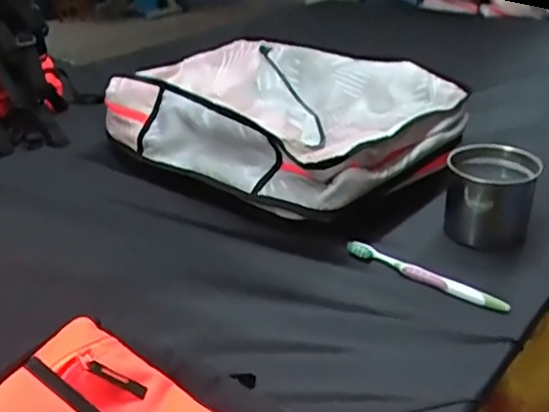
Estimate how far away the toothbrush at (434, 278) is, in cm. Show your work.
Edge pixels: (347, 245), (510, 310)
Physical span across the view ≈ 19.5 cm
Span in the image = √((510 - 347)² + (310 - 245)²) = 175 px
Focal length ≈ 570 px
Depth = focal length · physical span / span in the image = 570 · 19.5 / 175 = 63.5 cm
